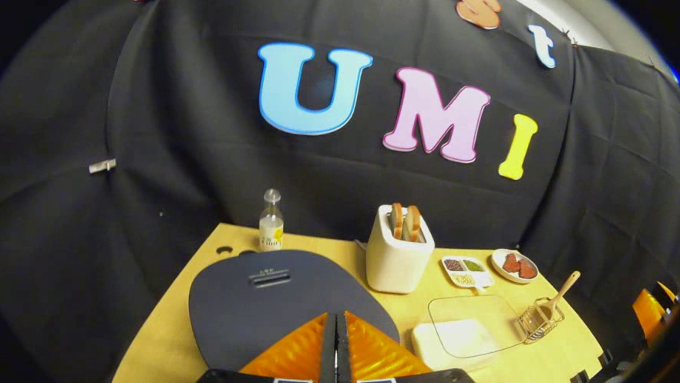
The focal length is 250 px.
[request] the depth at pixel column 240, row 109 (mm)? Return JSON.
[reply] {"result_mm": 628}
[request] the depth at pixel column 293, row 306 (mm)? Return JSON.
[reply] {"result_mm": 257}
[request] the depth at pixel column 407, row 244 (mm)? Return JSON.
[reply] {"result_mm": 491}
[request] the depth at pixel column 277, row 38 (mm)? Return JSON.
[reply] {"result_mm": 572}
